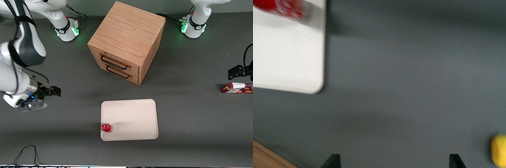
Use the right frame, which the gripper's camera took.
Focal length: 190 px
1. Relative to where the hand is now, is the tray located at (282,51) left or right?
left
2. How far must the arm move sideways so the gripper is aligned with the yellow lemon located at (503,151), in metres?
0.240 metres right
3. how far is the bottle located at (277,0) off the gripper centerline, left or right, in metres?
0.213 metres left
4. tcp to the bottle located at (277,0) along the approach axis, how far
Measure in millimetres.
190 millimetres
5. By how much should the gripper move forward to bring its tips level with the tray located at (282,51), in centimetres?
30.6 centimetres
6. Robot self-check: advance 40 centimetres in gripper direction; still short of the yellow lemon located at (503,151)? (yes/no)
no
